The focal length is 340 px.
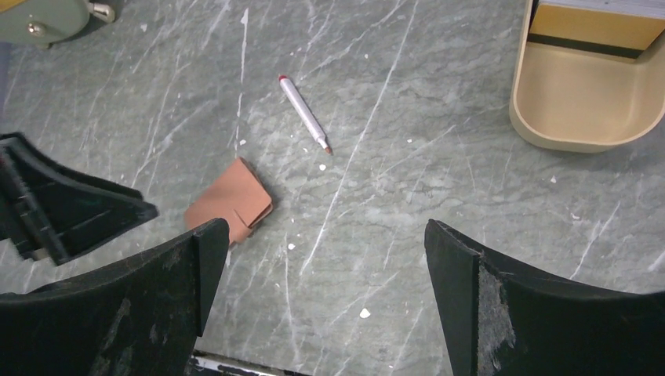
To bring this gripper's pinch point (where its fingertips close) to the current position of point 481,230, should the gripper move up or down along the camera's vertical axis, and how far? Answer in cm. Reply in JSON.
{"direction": "down", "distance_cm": 2.3}

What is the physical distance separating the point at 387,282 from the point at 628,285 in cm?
20.1

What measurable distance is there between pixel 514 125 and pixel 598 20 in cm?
9.5

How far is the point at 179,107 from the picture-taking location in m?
0.458

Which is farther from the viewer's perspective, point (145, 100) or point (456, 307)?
point (145, 100)

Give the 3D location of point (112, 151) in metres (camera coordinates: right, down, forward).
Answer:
(-0.331, -0.051, 0.493)

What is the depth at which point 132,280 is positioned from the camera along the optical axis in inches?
3.28

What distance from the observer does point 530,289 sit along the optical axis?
0.068 m

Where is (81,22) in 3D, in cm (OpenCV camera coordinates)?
(-37.9, -24.1, 49.5)

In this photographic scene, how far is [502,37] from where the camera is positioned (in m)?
0.328

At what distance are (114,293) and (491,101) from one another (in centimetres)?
33.5

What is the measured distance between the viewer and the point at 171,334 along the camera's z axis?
9.8cm

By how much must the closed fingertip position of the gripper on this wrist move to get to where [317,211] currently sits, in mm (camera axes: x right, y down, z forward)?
(-18, 9, 226)

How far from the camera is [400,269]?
1.110 ft

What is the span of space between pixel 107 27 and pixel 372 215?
513 mm

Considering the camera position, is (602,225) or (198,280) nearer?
(198,280)

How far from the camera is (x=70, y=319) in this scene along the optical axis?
62 mm

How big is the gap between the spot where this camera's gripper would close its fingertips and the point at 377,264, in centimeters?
21.2

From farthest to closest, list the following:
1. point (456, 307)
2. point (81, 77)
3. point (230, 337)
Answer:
point (81, 77), point (230, 337), point (456, 307)

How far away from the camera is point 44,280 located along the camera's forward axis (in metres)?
0.517

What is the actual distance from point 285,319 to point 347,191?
0.158 metres

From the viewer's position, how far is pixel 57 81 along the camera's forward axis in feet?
1.816

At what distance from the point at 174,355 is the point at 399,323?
27.1 cm

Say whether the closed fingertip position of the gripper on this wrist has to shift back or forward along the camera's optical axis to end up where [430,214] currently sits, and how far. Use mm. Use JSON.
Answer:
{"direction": "forward", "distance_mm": 185}

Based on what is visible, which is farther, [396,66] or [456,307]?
[396,66]

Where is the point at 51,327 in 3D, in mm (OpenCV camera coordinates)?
(-50, 24, 58)

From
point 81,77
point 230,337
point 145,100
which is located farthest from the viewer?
point 81,77
